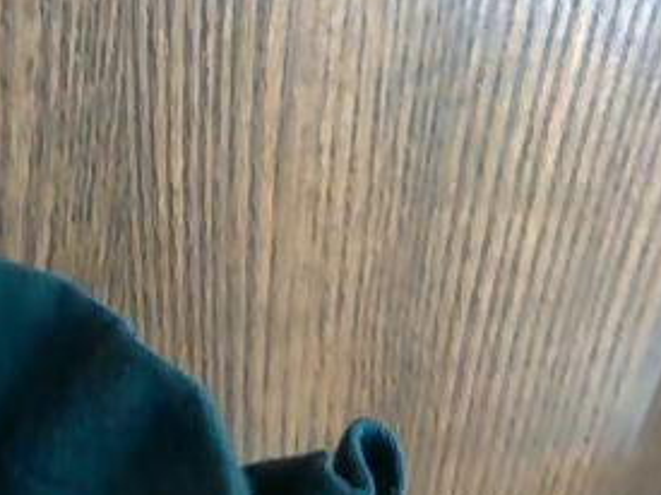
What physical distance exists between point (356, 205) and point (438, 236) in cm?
1.4

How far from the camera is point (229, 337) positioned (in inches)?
4.47

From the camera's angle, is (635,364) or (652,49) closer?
(652,49)

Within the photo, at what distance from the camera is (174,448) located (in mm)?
110

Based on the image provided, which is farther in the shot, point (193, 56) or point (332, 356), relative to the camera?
point (332, 356)

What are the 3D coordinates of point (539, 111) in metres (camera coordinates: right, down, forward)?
(0.029, -0.019, 0.112)

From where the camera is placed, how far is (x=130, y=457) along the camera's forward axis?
111 millimetres

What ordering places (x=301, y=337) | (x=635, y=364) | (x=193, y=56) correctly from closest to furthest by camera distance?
(x=193, y=56)
(x=301, y=337)
(x=635, y=364)

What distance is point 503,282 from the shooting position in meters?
0.123

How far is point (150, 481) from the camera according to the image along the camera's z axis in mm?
111

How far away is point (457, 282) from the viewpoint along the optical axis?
0.399 ft

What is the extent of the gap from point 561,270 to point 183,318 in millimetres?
60

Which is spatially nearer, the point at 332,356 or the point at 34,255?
the point at 34,255

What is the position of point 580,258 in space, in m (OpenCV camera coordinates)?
(0.039, 0.002, 0.126)

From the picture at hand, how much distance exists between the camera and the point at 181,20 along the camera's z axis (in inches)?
3.66

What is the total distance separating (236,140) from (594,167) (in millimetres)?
54

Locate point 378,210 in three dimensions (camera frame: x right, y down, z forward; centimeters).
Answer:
(0.7, -0.5, 11.2)

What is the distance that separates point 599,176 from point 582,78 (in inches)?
0.62

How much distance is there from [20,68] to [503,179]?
0.067m

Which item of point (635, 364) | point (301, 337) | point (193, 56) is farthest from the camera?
point (635, 364)

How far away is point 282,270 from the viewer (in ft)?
0.366

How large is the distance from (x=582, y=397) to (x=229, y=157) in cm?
7.9

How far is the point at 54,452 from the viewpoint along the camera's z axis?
10.9 cm
